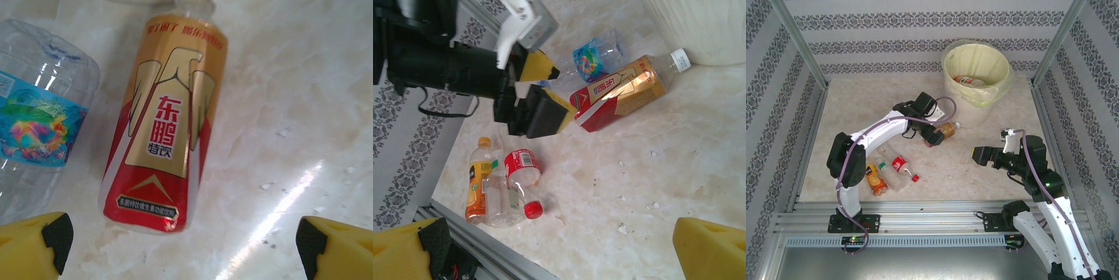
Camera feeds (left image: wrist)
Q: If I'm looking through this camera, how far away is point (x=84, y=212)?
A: 201 mm
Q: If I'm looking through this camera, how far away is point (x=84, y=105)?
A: 167 mm
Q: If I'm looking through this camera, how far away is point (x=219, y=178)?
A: 206 mm
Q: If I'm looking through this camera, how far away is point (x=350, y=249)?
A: 66 mm
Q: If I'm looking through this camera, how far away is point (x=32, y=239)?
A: 71 mm
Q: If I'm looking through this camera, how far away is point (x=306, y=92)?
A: 210 mm
